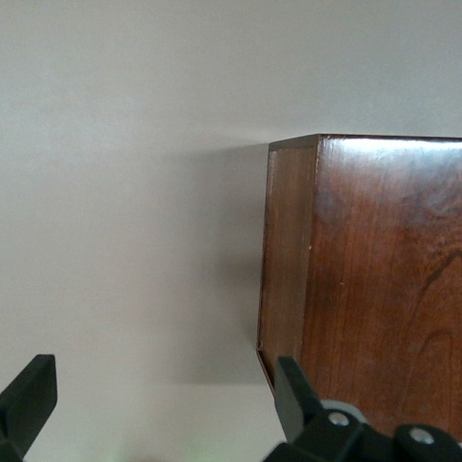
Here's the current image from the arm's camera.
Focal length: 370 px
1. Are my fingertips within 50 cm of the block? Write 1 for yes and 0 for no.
1
